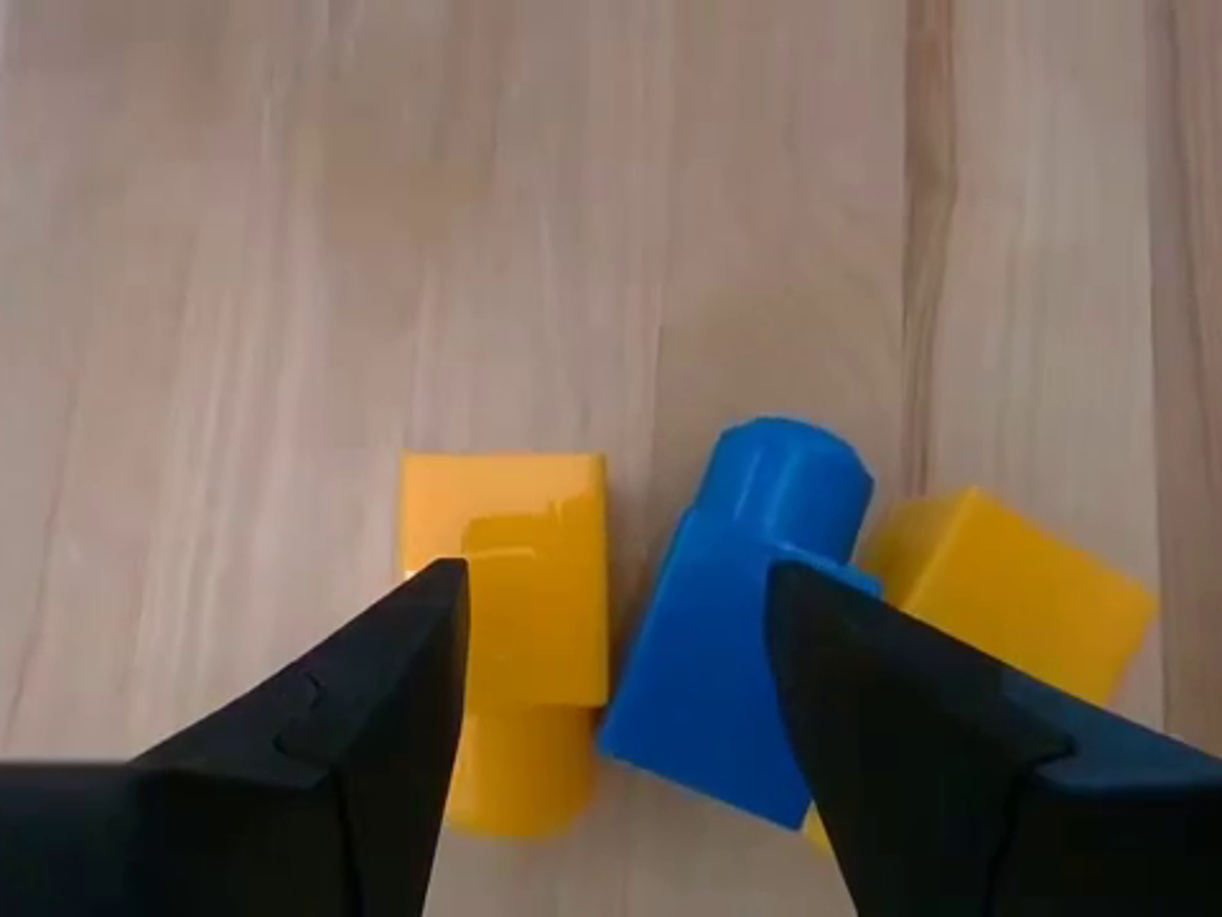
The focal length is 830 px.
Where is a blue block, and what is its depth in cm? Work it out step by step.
Position in the image: (742, 625)
Edges: (696, 791), (827, 432)
Size in pixels = sqrt((827 - 696)^2 + (791 - 432)^2) = 382 px
Physical size: about 5.6 cm
Depth = focal length * physical size / size in pixels = 830 * 5.6 / 382 = 12.2 cm
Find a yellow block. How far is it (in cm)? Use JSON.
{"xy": [507, 599], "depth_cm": 12.0}
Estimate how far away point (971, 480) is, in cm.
15.2
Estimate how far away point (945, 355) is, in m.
0.155
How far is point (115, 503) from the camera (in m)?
0.155
